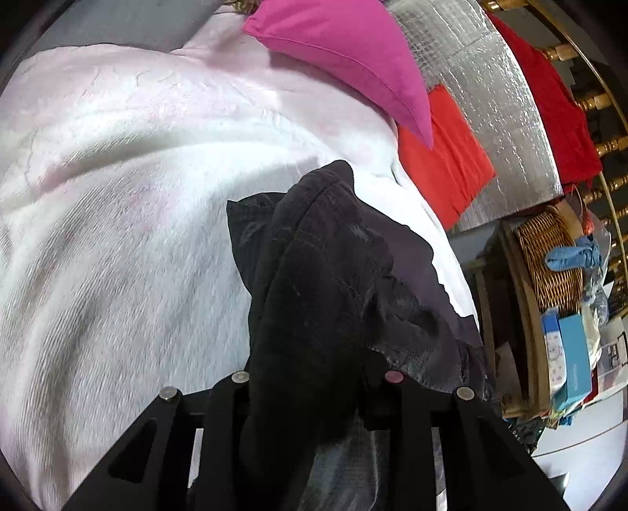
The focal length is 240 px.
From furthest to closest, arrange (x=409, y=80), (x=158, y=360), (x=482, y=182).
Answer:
1. (x=482, y=182)
2. (x=409, y=80)
3. (x=158, y=360)

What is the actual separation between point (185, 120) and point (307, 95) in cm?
23.4

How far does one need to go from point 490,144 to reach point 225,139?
3.149 ft

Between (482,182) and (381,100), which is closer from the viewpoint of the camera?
(381,100)

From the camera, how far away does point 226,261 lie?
0.468ft

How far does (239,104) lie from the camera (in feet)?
0.679

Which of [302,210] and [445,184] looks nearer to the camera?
[302,210]

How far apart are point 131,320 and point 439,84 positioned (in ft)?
3.170

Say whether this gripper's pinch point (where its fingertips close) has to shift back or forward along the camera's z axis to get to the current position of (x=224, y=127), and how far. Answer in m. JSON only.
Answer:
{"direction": "forward", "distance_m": 0.047}

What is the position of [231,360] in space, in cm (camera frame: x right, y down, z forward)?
(-4.6, 5.1, 12.5)

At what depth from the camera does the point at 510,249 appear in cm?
77.0

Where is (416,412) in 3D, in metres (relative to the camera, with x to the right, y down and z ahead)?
(0.032, 0.044, 0.060)

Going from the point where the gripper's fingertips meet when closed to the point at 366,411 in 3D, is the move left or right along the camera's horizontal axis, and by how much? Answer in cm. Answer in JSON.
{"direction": "right", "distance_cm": 1.9}

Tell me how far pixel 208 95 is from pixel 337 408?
0.903 feet

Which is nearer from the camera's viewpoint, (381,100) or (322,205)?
(322,205)

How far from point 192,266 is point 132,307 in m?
0.043

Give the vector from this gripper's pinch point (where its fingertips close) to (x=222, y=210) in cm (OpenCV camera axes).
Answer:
(-6.1, -7.5, 2.1)

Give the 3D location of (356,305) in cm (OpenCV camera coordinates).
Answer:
(2.0, 1.6, 10.6)

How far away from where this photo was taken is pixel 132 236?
10.4cm

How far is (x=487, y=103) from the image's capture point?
0.533 meters

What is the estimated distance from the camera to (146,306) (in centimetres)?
10.1

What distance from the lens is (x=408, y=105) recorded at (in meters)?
0.302

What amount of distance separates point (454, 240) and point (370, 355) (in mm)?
1196

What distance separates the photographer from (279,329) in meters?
0.081

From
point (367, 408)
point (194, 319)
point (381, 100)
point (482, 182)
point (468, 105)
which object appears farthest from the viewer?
point (482, 182)

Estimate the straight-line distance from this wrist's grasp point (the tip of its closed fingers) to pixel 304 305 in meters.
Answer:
0.050

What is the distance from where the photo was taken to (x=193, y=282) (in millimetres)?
123
